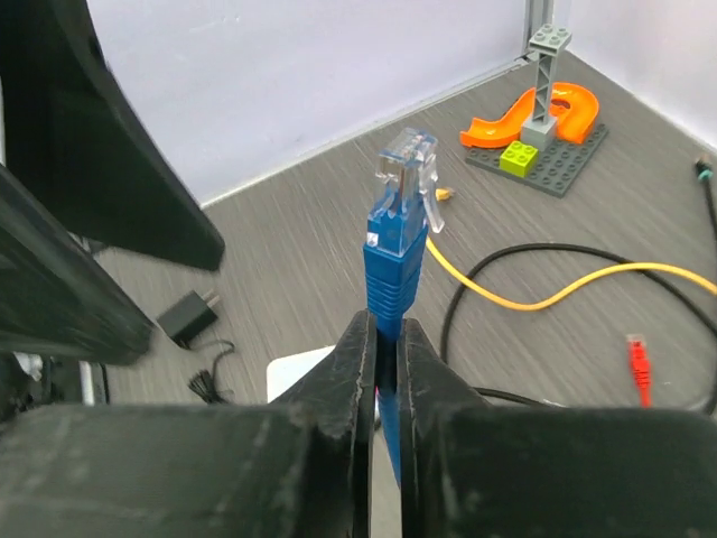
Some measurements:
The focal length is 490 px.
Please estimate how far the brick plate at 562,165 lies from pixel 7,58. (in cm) Approx. 51.8 centimeters.
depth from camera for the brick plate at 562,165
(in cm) Approx. 54.2 centimeters.
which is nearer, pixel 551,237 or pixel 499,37 Pixel 551,237.
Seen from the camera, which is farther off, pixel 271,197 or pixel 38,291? Pixel 271,197.
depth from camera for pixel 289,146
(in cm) Approx. 71.5 centimeters.
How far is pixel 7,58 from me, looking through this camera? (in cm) Approx. 16.0 centimeters.
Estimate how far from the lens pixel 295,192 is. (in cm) Approx. 62.4 centimeters.
